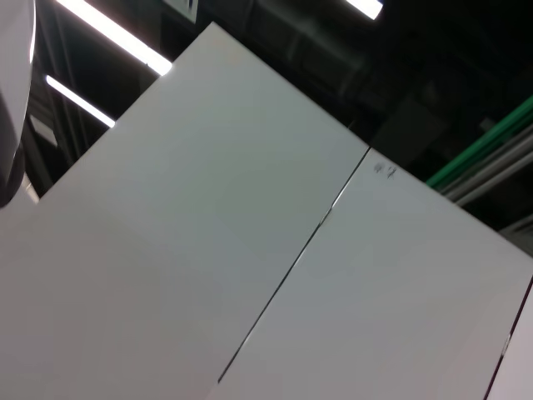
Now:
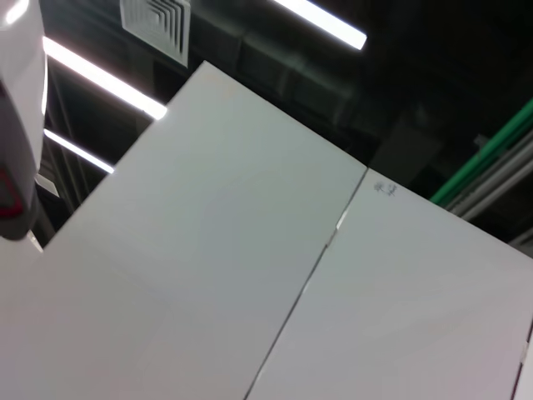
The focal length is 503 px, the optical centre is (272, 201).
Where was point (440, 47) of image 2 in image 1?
[455, 25]
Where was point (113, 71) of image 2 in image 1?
[120, 21]
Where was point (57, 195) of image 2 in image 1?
[56, 144]
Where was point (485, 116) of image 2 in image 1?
[493, 100]
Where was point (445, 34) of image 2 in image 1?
[462, 12]
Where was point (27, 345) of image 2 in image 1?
[12, 299]
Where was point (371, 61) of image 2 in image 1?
[385, 32]
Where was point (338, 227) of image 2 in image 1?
[333, 206]
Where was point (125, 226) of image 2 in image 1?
[118, 187]
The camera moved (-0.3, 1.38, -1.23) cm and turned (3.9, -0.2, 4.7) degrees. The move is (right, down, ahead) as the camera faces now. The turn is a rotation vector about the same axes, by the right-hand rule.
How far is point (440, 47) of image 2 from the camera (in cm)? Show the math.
In image 1: (455, 25)
Lens distortion: small
Corrected for the turn = (455, 25) rotated by (-3.9, 0.2, -4.7) degrees = (440, 48)
Shift in y = 48 - 47 = 1 px, too small to triangulate
Depth: about 268.3 cm
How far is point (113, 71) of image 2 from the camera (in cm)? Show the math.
In image 1: (120, 21)
Lens distortion: small
Corrected for the turn = (120, 21) rotated by (-3.9, 0.2, -4.7) degrees = (113, 71)
Shift in x = 113 - 113 = 0 px, too small to triangulate
Depth: about 414.3 cm
